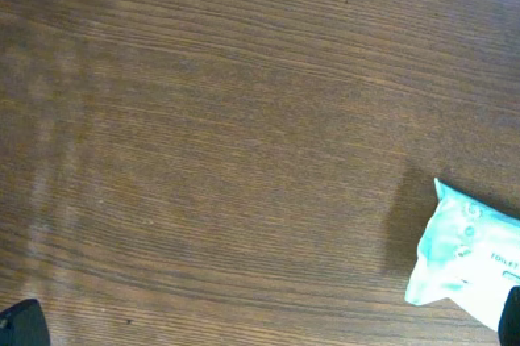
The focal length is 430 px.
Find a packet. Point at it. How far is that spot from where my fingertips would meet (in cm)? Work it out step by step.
Where the fingertips would meet: pixel (259, 321), depth ≈ 9.5 cm
Packet: pixel (487, 253), depth ≈ 26.3 cm
Forward = object depth − fingertip depth = 26.3 − 9.5 = 16.8 cm
Right of the fingertips ≈ 14.0 cm
Down from the fingertips ≈ 1.7 cm
Distance = √(forward² + right² + down²) = √(16.8² + 14.0² + 1.7²) = 21.9 cm
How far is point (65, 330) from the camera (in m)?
0.275
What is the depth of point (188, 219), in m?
0.288
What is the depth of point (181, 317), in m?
0.280
